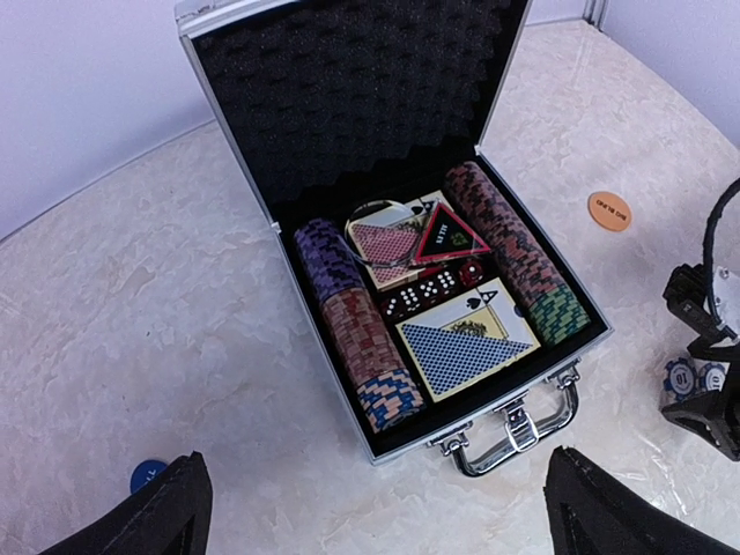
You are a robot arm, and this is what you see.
How far ahead, along the approach direction, is the black-and-red triangle from the gripper fingers? Measure in centimeters. -> about 24cm
How far ahead, along the approach direction, is the orange disc from the gripper fingers? Measure in centimeters. -> about 29cm
How far ahead, along the approach direction, is the blue-backed card deck at x=471, y=335 from the gripper fingers? Measure in centimeters. -> about 18cm
